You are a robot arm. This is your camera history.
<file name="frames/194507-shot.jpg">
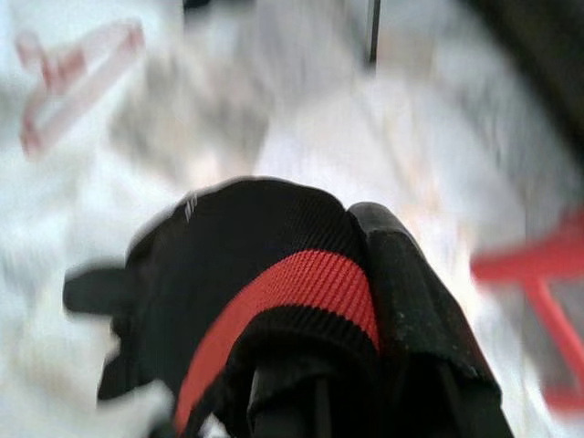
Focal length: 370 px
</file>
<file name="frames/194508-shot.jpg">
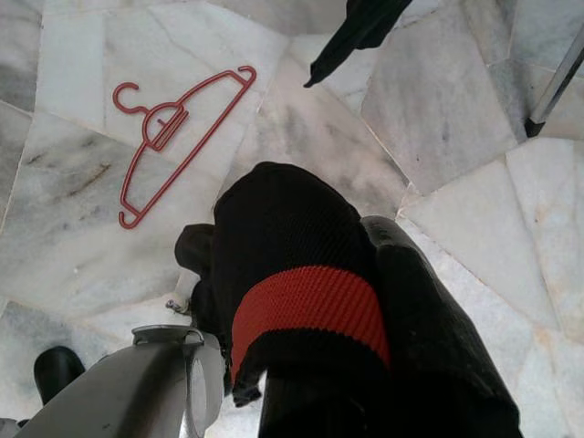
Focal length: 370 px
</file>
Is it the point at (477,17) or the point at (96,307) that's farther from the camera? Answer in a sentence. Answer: Of the point at (477,17) and the point at (96,307), the one with the larger depth is the point at (477,17).
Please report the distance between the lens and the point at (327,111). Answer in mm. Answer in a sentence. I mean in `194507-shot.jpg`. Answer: From the lens, the point at (327,111) is about 894 millimeters away.
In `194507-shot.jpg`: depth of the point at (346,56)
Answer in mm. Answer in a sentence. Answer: In camera coordinates, the point at (346,56) has a depth of 953 millimeters.
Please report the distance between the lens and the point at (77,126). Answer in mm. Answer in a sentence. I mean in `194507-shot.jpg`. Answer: Looking through the camera, the point at (77,126) is about 773 millimeters away.
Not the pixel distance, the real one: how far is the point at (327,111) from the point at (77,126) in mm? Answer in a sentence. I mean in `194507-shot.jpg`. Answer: Measured point to point, the point at (327,111) and the point at (77,126) are 552 millimeters apart.
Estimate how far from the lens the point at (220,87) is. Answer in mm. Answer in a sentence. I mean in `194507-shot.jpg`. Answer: From the lens, the point at (220,87) is about 861 millimeters away.
